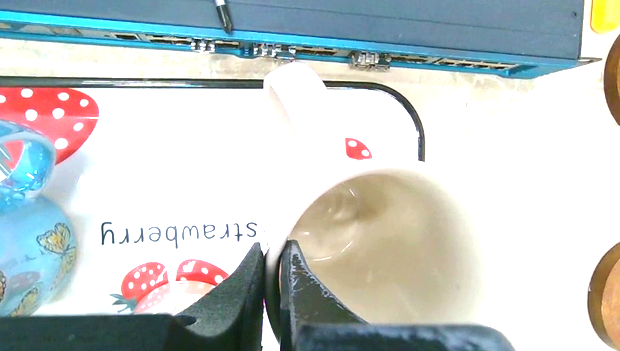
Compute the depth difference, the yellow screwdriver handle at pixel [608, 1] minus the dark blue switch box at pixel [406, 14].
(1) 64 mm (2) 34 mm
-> 1
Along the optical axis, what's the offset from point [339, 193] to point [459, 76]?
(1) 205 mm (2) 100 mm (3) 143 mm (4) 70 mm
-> 2
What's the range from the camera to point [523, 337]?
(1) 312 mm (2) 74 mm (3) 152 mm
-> 1
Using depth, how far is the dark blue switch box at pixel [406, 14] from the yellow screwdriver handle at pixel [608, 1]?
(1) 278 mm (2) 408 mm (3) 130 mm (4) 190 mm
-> 4
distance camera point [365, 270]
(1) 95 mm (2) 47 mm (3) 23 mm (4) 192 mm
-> 4
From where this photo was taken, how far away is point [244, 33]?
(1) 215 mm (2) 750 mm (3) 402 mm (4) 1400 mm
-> 1
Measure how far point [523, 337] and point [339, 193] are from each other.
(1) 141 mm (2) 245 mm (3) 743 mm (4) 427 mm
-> 2
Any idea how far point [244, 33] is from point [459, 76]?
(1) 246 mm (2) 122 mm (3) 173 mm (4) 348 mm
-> 3
